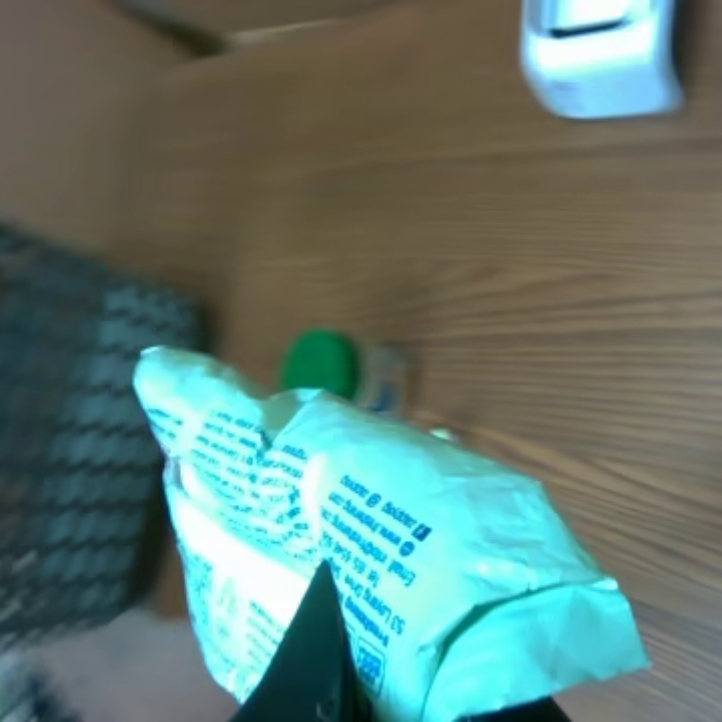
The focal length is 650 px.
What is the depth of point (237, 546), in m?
0.111
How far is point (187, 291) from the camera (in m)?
0.756
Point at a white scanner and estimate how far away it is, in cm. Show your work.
Pixel: (596, 41)
Opposite edges: (522, 59), (672, 59)
Span in pixels = 672 - 522 = 150 px
Actual span: about 9.6 cm
Depth = focal length * actual span / span in pixels = 650 * 9.6 / 150 = 41.6 cm
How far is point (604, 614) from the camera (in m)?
0.073
